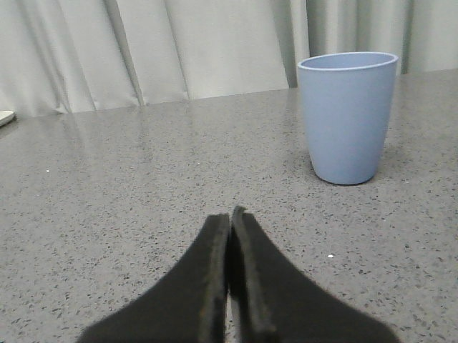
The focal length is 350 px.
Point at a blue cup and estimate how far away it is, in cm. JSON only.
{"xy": [347, 118], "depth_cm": 27.5}
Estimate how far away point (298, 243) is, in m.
0.25
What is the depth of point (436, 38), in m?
0.66
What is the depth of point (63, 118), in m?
0.65
